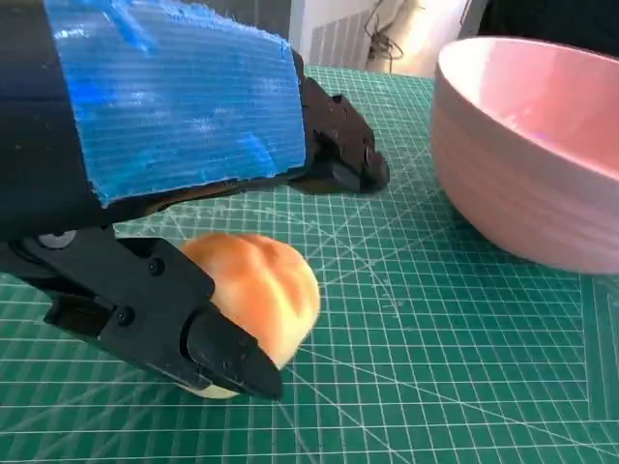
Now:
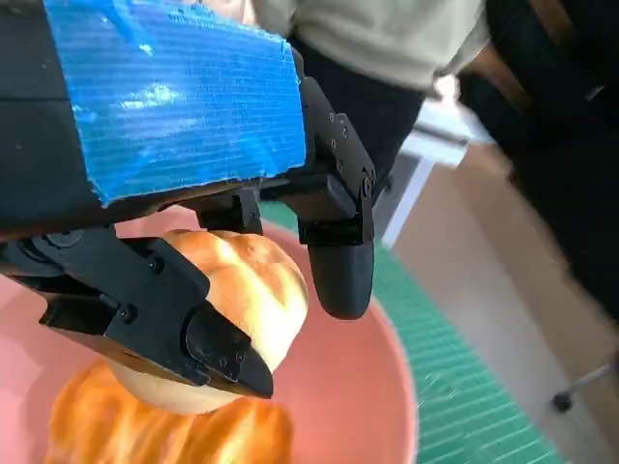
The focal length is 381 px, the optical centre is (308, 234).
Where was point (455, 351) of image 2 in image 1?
out of view
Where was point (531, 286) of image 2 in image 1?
out of view
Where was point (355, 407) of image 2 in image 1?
out of view
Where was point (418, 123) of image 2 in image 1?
out of view
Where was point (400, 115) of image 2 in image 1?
out of view
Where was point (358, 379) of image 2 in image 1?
out of view
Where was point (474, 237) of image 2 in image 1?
out of view
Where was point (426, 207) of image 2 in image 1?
out of view
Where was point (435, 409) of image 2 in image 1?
out of view
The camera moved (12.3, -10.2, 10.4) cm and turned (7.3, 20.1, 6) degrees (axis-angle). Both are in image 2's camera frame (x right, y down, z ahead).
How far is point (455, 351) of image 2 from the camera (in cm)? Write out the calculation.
In image 1: out of view, so can't triangulate
Depth ≈ 33.5 cm
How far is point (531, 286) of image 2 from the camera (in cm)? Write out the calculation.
In image 1: out of view, so can't triangulate
Depth ≈ 204.1 cm
